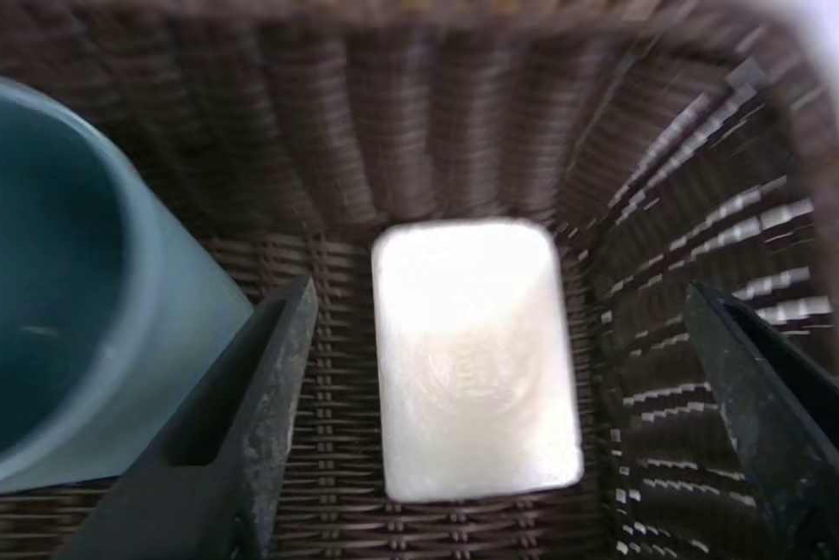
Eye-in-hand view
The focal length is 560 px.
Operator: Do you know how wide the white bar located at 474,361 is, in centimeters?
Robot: roughly 6.1 cm
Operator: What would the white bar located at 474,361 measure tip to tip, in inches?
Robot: around 3.4 in
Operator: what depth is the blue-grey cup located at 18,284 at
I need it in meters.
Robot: Estimated at 0.143 m.
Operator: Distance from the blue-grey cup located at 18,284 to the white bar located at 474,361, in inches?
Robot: roughly 4.9 in
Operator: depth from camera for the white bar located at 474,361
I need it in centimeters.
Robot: Somewhere near 17.2 cm.
